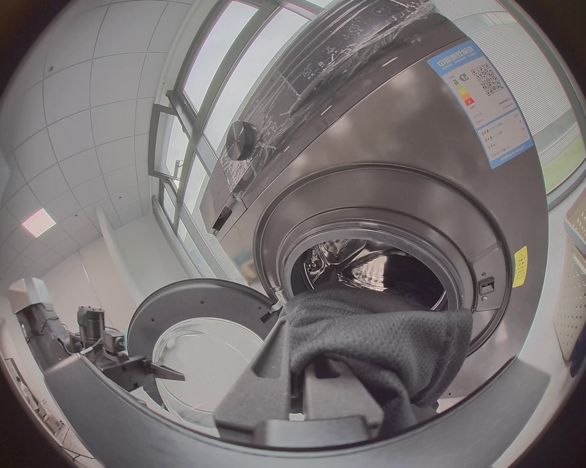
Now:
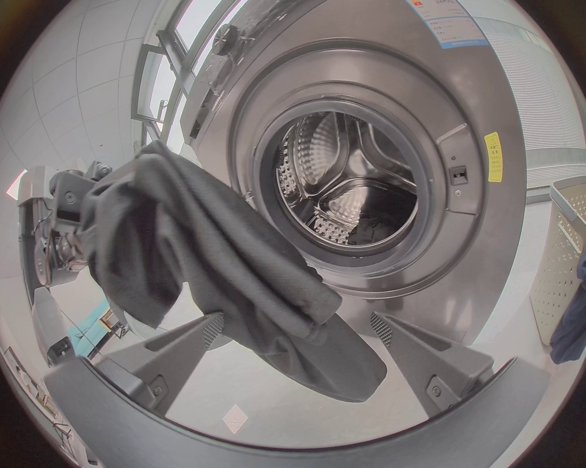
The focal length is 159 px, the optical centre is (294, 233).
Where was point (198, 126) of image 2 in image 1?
[222, 221]
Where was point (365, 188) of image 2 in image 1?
[386, 257]
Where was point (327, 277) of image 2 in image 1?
hidden
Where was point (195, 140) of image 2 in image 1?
[219, 231]
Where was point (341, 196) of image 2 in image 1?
[364, 264]
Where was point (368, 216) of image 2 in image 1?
[395, 287]
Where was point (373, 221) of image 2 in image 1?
[400, 292]
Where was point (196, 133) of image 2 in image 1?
[219, 226]
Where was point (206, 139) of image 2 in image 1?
[231, 235]
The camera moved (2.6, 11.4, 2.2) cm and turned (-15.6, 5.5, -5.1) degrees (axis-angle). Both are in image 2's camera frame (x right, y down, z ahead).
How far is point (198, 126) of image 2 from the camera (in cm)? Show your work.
Match in image 1: (222, 221)
Lens distortion: too large to triangulate
Estimated depth ≈ 29.2 cm
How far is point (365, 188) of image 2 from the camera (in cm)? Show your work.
Match in image 1: (386, 257)
Lens distortion: too large to triangulate
Estimated depth ≈ 47.0 cm
